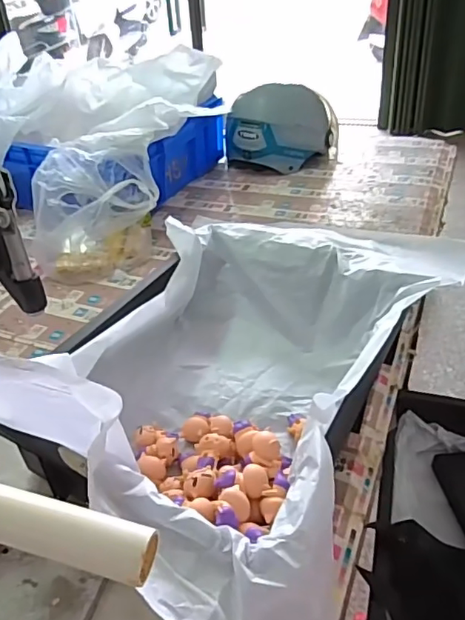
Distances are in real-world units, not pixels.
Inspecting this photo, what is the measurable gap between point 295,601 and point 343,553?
4.92 inches

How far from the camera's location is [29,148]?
992 mm

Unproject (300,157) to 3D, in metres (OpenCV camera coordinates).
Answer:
(0.142, -0.319, 1.136)

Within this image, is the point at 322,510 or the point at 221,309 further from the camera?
the point at 221,309

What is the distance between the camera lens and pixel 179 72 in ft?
3.890

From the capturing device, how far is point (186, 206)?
106.8cm

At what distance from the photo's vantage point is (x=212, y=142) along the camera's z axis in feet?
3.871

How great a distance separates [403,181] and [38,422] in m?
0.859

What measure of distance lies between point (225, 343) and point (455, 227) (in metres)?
1.828

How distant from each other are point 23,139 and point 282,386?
0.726 metres

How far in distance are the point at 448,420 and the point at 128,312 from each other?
0.515 metres

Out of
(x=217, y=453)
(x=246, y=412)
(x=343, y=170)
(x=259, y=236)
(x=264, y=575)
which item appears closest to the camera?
(x=264, y=575)

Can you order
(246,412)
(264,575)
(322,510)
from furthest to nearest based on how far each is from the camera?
(246,412) → (322,510) → (264,575)

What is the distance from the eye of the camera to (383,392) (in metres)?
0.645

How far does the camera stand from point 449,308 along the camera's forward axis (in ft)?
6.003

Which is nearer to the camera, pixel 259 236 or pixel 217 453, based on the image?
pixel 217 453

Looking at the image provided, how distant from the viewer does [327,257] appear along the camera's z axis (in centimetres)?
70.9

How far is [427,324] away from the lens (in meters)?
1.799

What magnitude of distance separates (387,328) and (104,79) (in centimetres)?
89.4

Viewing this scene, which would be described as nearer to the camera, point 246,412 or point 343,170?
point 246,412

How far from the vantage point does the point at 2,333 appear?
0.763m

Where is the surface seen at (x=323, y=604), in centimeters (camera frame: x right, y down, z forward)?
(6.5, 21.2, 39.3)

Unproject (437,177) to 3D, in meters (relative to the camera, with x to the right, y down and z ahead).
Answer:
(0.396, -0.257, 1.070)
